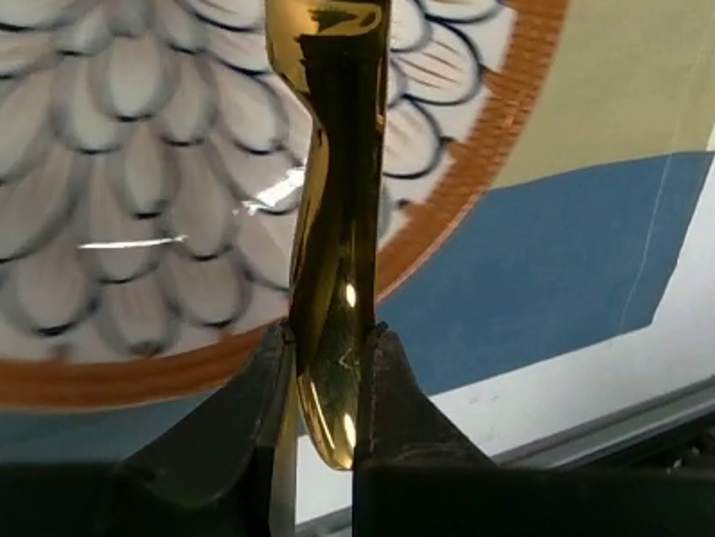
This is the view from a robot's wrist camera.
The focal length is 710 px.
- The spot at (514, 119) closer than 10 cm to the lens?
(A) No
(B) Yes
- (A)
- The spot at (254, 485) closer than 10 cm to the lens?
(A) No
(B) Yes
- (B)
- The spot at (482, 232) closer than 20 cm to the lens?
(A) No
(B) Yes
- (A)
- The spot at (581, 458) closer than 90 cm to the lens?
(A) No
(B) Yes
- (B)
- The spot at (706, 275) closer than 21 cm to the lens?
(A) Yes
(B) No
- (B)
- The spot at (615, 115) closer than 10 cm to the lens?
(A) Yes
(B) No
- (B)
